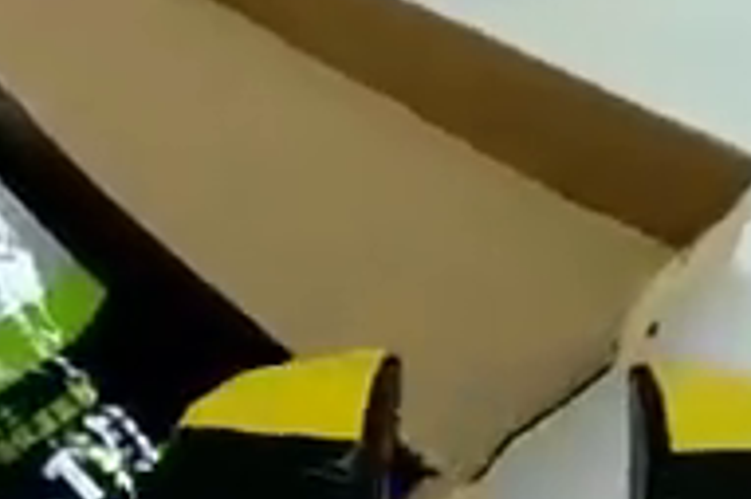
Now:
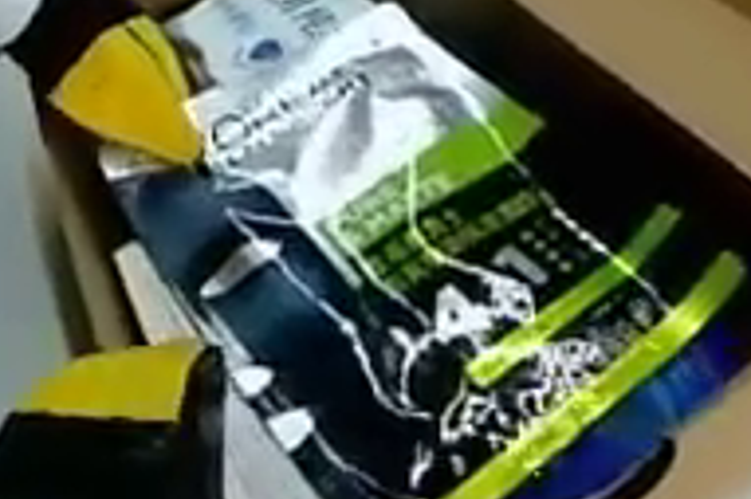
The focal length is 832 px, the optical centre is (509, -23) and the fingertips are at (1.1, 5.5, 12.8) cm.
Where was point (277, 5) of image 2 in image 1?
out of view
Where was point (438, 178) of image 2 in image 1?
out of view
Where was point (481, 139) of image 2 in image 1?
[35, 315]
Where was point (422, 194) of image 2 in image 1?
out of view
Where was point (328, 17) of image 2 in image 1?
out of view
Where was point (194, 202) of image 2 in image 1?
out of view
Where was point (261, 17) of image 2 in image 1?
out of view
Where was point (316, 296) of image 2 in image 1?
out of view
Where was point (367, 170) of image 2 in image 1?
out of view
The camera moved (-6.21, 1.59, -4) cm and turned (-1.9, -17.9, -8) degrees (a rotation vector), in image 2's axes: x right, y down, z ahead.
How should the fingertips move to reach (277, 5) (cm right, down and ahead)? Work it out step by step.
Same point in image 1: out of view, so can't triangulate
Estimated depth ≈ 31.7 cm
Right of the camera ≈ -9.1 cm
Down from the camera ≈ 1.1 cm
Offset = (right, down, depth) - fingertips = (-9.1, 1.1, 31.7) - (1.1, 5.5, 12.8) = (-10.2, -4.4, 18.9) cm
Would closing now pinch that exact spot? no
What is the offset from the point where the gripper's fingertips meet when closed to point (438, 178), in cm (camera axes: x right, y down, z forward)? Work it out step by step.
Same point in image 1: out of view, so can't triangulate
Estimated depth ≈ 23.0 cm
Right of the camera = (x - centre x) * depth / focal length = (438 - 509) * 23.0 / 832 = -2.0 cm
Down from the camera = (y - centre y) * depth / focal length = (178 - (-23)) * 23.0 / 832 = 5.6 cm
Offset = (right, down, depth) - fingertips = (-2.0, 5.6, 23.0) - (1.1, 5.5, 12.8) = (-3.1, 0.1, 10.2) cm
Would closing now pinch that exact spot? no
